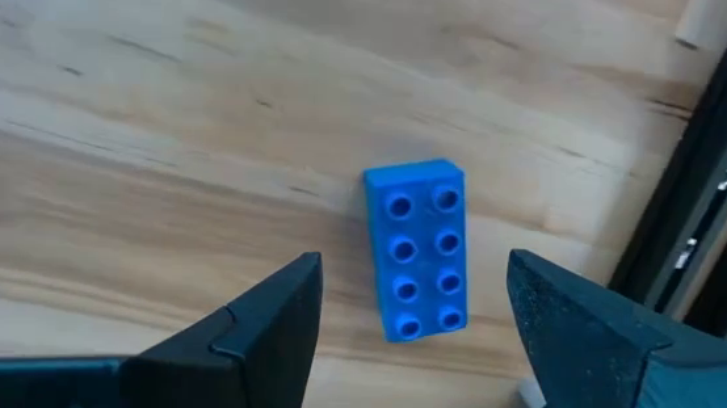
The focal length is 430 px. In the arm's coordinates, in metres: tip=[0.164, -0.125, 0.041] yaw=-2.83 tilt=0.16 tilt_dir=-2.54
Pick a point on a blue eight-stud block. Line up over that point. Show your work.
Blue eight-stud block: pixel (416, 248)
Where the gripper would land: (394, 215)
Gap right in the picture ≈ 0.007 m
Gap up in the picture ≈ -0.013 m
Picture right, in the arm's axes = (cos(yaw), sin(yaw)) = (cos(-2.83), sin(-2.83)) = (-0.952, -0.307)
Picture up, in the arm's axes = (-sin(yaw), cos(yaw)) = (0.307, -0.952)
Move = gap right × picture right + gap up × picture up = 0.007 × (-0.952, -0.307) + (-0.013) × (0.307, -0.952) = (-0.011, 0.010) m
Target = tip + move = (0.164, -0.125) + (-0.011, 0.010) = (0.153, -0.115) m
Distance to move = √((-0.011)² + 0.010²) = 0.015 m
Lined up before the move (within 0.02 m)? 0.015 < 0.02, so yes
